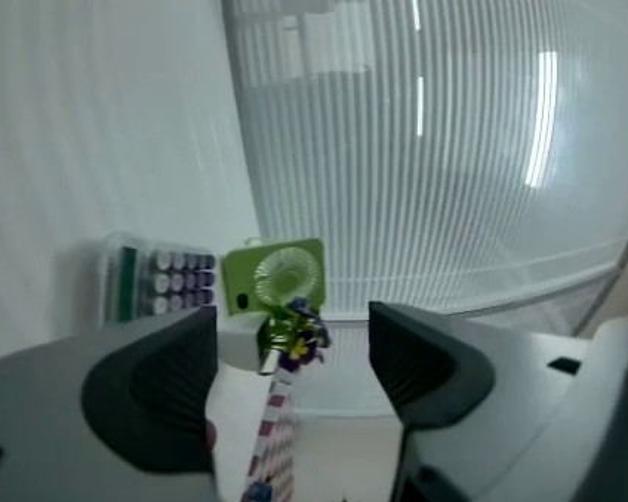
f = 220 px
**How far does the spot at pixel x=357, y=34 lie from the point of view of this shot? [m] A rough figure will do.**
0.27

**Judging from the image, how far is the spot at pixel x=333, y=150 from the spot at pixel x=446, y=208? [m] A rough figure will do.**
0.28

**Along the optical axis, what's the offset from the spot at pixel x=135, y=42 to the spot at pixel x=302, y=243? [m] A rough figure will do.**
0.28

**How do the spot at pixel x=446, y=208 and the spot at pixel x=339, y=55 compare, which is closer to the camera?**
spot at pixel x=339, y=55

